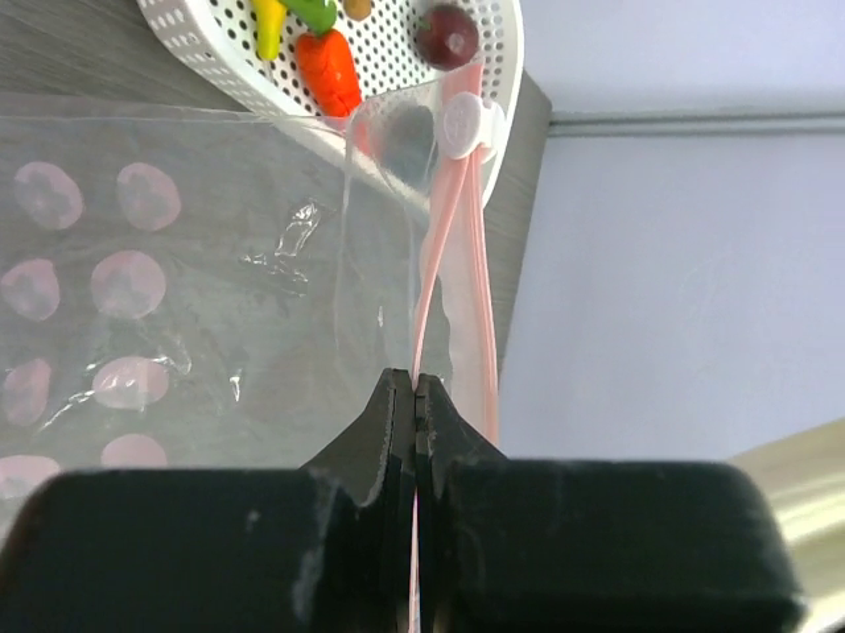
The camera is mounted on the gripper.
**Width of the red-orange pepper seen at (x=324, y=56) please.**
4.0cm

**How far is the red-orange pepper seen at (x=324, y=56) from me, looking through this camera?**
36.9cm

